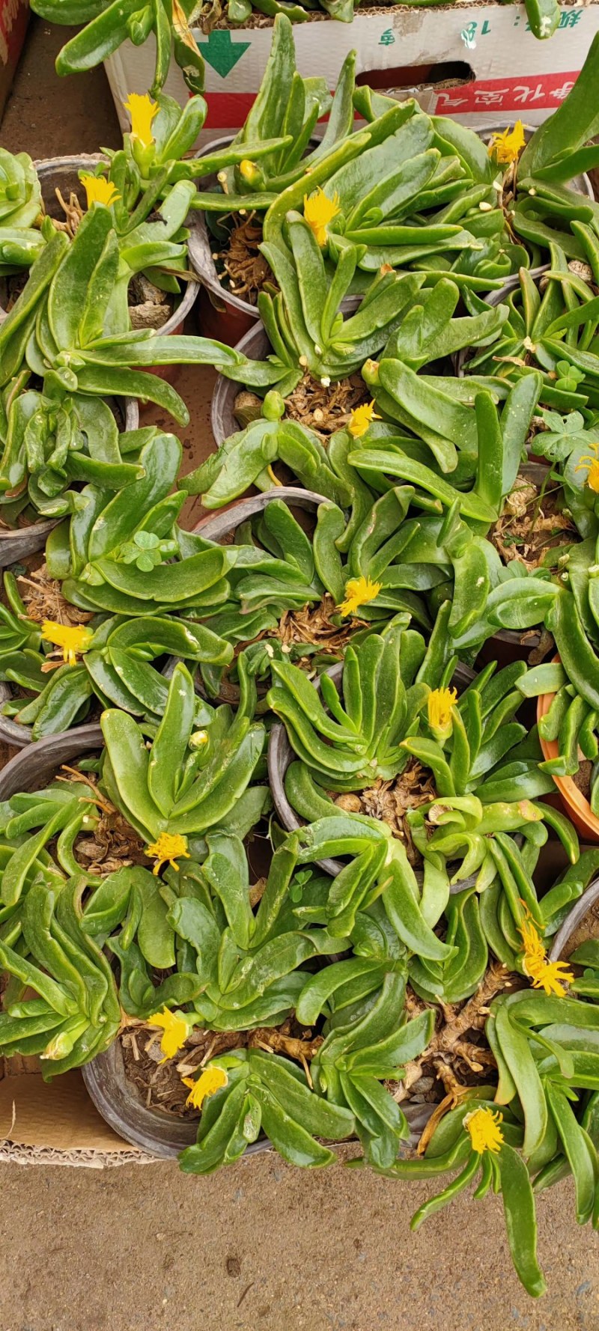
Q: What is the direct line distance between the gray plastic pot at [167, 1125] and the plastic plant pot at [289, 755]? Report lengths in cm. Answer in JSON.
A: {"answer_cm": 14.5}
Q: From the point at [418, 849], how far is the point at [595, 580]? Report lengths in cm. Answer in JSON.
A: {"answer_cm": 12.2}
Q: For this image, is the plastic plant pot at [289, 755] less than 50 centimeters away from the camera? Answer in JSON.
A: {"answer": true}
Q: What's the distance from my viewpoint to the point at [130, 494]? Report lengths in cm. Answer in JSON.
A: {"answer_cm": 40.4}
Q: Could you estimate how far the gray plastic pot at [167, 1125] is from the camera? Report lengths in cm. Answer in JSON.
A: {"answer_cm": 41.2}
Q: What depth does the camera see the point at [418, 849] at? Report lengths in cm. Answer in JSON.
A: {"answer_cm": 41.8}
